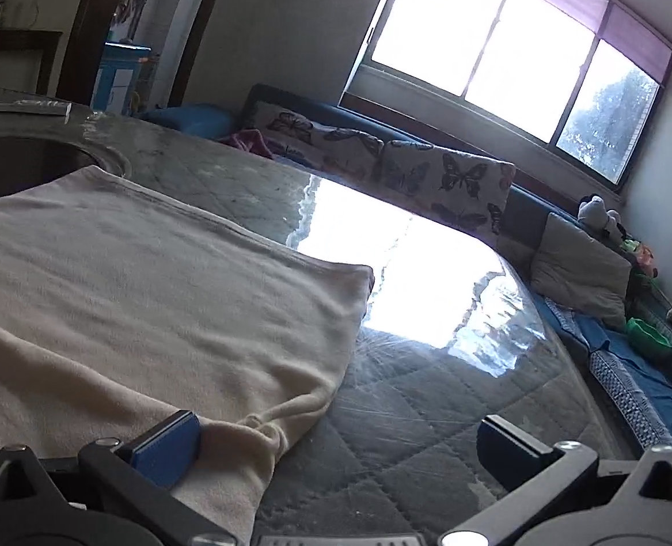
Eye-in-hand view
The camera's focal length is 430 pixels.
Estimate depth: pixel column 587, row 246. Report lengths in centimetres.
186.8 centimetres
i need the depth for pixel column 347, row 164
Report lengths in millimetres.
1817 millimetres
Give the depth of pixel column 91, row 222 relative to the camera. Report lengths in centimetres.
26.6 centimetres
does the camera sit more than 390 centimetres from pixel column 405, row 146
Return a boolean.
false
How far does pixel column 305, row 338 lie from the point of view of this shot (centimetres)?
23.6 centimetres
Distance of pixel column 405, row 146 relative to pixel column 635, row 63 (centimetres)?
210.6 centimetres
